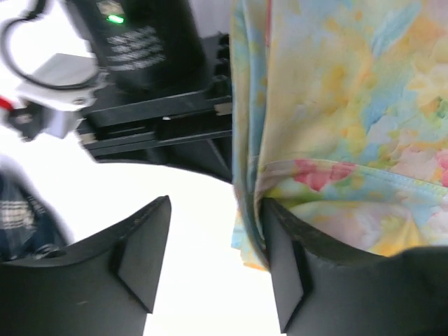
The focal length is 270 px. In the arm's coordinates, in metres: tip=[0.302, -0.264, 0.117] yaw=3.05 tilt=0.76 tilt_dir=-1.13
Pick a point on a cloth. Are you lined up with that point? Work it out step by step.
Cloth: at (30, 234)
Going straight down, the gripper lands at: (268, 164)
Error right in the picture ≈ -0.321 m
Error up in the picture ≈ -0.118 m
Picture right, in the arm's axes = (cos(yaw), sin(yaw)) = (cos(3.05), sin(3.05)) = (-0.996, 0.091)
Picture up, in the arm's axes = (-sin(yaw), cos(yaw)) = (-0.091, -0.996)
Move = error right × picture right + error up × picture up = -0.321 × (-0.996, 0.091) + (-0.118) × (-0.091, -0.996) = (0.330, 0.088) m
Target = tip + move = (0.302, -0.264) + (0.330, 0.088) = (0.632, -0.176) m
Length of the move = √(0.330² + 0.088²) = 0.342 m
Lined up (within 0.02 m)? 0.342 ≥ 0.02, so no
